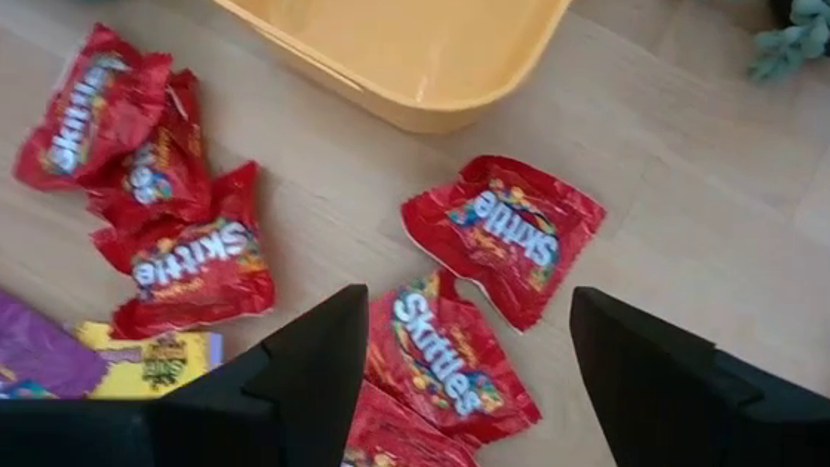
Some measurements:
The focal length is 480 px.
In the horizontal range covered by the crinkly red candy packet at (436, 360) and the purple packet at (18, 358), is the crinkly red candy packet at (436, 360) at the right or left end?
[A] right
[B] left

[A] right

Starting at the crinkly red candy packet at (436, 360) and applying the offset to the purple packet at (18, 358) twice, on which side of the purple packet at (18, 358) do you land, left or right?
[A] left
[B] right

[A] left

